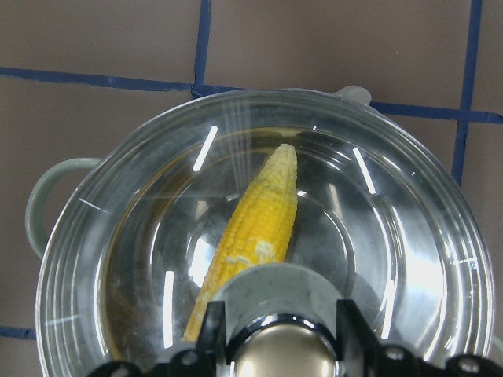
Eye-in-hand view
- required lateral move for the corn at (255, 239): Left.
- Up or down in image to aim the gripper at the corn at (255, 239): Up.
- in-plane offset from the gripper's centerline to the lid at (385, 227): Right: 0.086 m / up: 0.016 m.
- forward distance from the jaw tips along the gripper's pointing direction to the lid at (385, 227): 0.115 m.
